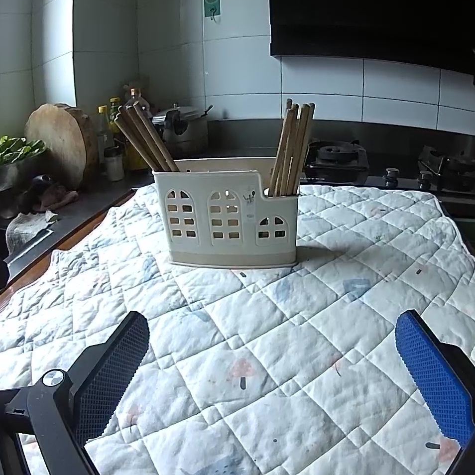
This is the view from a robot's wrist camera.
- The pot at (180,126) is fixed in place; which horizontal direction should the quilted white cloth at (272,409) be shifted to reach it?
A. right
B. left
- B
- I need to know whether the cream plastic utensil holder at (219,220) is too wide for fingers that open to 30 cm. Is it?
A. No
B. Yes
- A
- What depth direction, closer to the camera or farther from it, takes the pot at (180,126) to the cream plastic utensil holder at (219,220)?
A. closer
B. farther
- A
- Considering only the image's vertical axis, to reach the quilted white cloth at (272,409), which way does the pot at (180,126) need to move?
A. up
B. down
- B
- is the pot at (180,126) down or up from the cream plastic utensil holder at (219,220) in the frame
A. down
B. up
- B
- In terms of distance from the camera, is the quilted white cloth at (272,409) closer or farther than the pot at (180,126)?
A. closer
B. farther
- A
